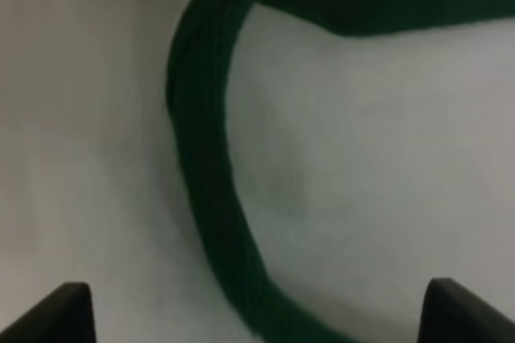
Query: My fingers vs the green strap: how far apart, left to right?
Result: From here, 1.1 centimeters to the left.
Query: If the gripper moves 3.3 centimeters in the direction it points, is it still short of the green strap, or not? Answer yes or no.
Result: yes
